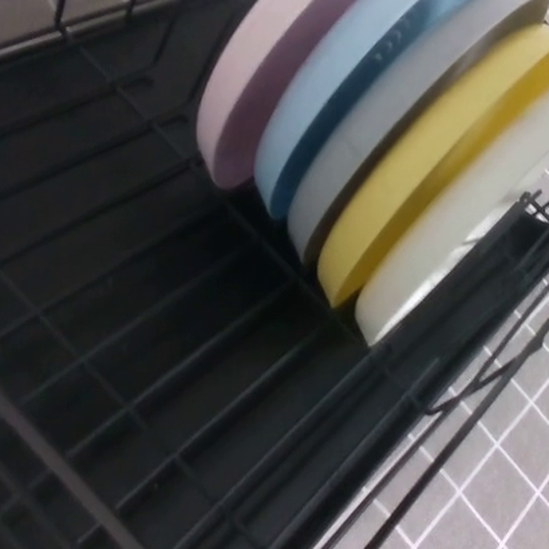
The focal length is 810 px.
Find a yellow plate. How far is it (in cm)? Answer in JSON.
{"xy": [480, 106], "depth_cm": 34.9}
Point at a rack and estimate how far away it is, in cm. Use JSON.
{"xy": [176, 421], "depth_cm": 39.3}
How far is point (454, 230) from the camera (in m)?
0.352
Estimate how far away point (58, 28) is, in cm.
46.4
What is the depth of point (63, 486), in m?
0.354
